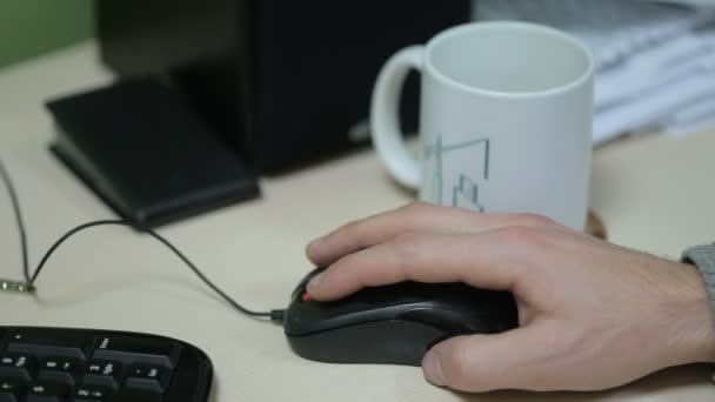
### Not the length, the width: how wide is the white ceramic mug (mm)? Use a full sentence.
Width-wise, the white ceramic mug comes in at 91 millimeters.

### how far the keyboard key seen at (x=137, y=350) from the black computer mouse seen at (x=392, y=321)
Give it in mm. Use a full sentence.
The black computer mouse seen at (x=392, y=321) lies at a distance from the keyboard key seen at (x=137, y=350) of about 113 millimeters.

